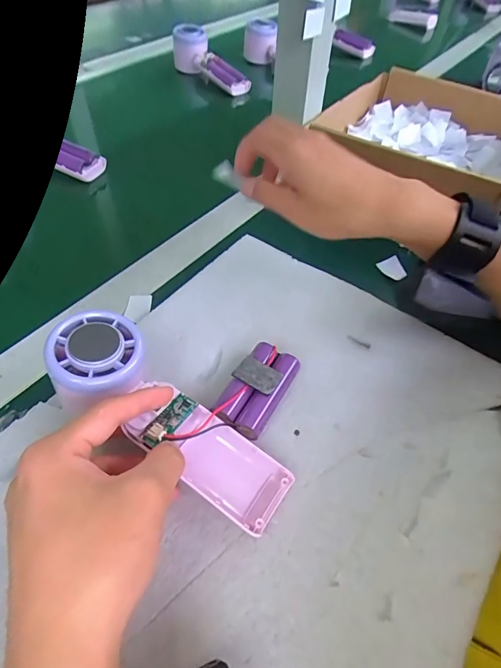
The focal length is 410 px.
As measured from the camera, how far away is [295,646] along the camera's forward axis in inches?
8.00

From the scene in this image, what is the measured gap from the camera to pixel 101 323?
253mm

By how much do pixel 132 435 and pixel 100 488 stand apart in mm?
63

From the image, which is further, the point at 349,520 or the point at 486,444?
the point at 486,444

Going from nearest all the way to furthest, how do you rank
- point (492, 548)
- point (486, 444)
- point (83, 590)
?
point (83, 590)
point (492, 548)
point (486, 444)

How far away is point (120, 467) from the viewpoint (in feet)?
0.793

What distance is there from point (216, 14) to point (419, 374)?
135.7 cm

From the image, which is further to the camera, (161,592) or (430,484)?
(430,484)

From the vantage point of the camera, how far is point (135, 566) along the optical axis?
0.166 metres

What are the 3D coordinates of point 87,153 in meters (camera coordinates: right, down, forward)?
(-0.187, -0.208, 0.474)

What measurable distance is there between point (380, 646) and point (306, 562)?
1.97 inches

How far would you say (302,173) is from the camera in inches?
11.34

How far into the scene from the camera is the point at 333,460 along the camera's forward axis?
26.6 cm

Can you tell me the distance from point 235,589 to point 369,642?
0.071m

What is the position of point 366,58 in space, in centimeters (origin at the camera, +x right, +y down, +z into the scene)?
(20.6, -48.9, 73.0)

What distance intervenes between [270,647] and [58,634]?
110mm

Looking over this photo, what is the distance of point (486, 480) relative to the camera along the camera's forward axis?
0.256 metres

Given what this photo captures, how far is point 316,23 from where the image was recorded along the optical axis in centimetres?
36.0

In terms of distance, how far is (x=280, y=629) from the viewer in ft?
0.680

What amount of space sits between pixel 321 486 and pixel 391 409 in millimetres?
76

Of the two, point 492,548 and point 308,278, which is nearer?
point 492,548

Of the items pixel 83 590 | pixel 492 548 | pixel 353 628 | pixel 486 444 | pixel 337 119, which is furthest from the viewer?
pixel 337 119

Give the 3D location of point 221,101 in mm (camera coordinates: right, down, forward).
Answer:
(-49, -395, 699)
